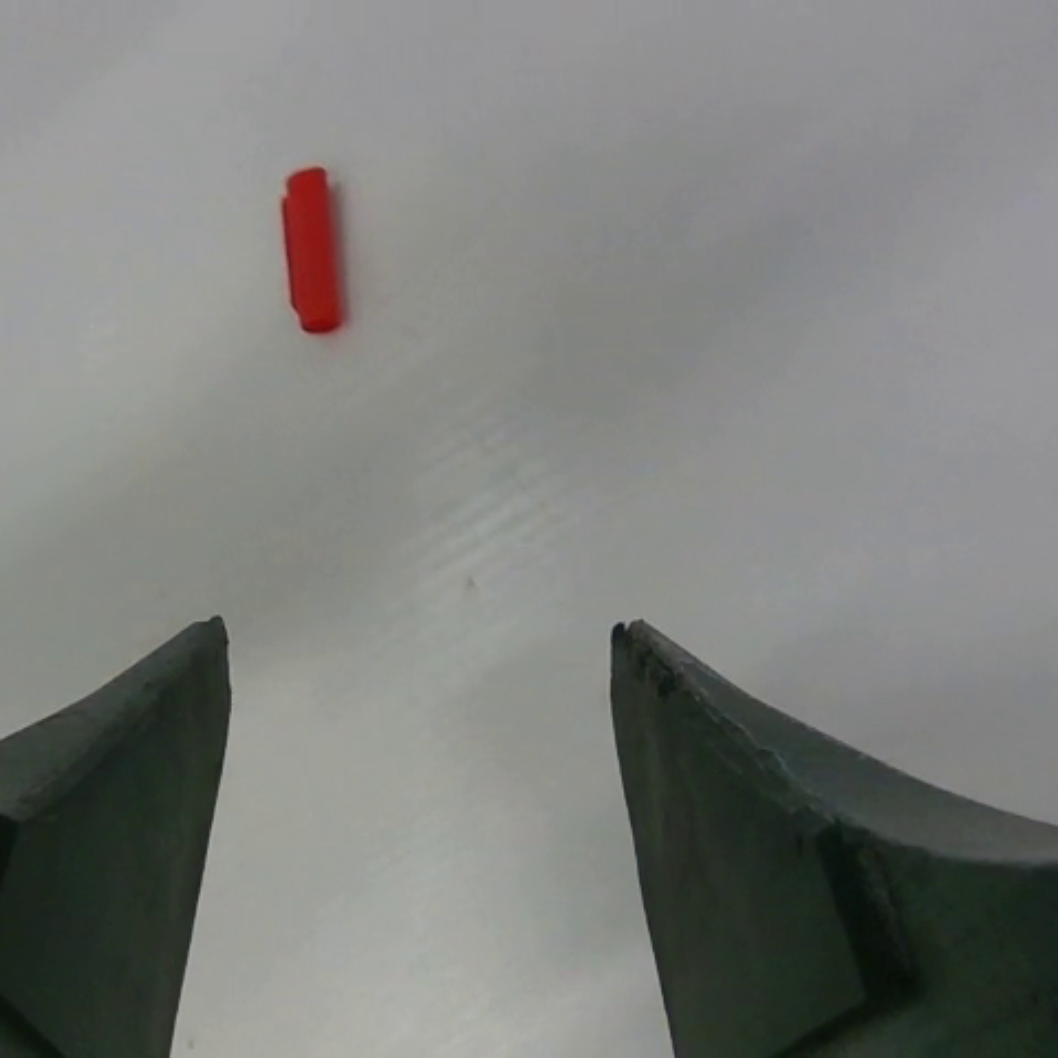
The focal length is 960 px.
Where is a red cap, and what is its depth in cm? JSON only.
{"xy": [311, 250], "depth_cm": 24.6}
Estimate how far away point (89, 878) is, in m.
0.09
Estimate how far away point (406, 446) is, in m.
0.24
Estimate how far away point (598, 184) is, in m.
0.23
